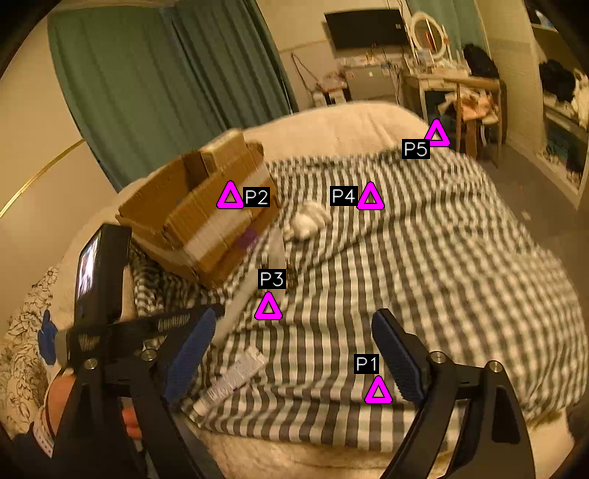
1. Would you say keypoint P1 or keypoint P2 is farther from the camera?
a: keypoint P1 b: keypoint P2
b: keypoint P2
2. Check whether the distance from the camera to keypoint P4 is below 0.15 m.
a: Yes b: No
b: No
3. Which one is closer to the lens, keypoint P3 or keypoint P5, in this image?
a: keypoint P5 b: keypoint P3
b: keypoint P3
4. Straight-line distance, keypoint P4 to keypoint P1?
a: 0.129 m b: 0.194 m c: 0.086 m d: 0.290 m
d: 0.290 m
